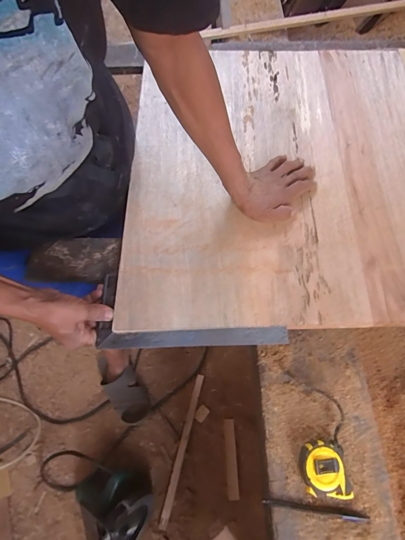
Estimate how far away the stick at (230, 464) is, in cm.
102.6
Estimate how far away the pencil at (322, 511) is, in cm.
45.9
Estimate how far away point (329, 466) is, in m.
0.45
